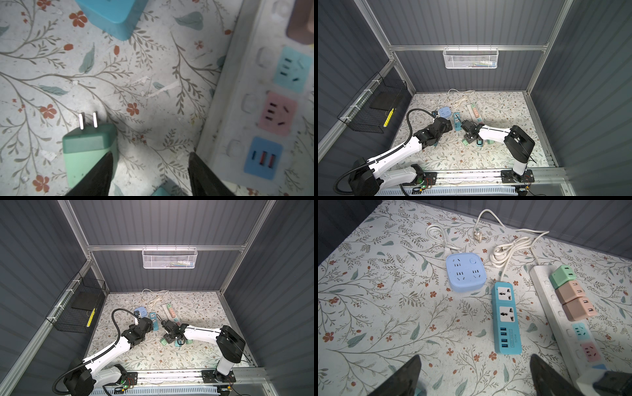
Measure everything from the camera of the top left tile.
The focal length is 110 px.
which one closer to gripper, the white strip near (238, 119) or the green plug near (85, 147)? the green plug
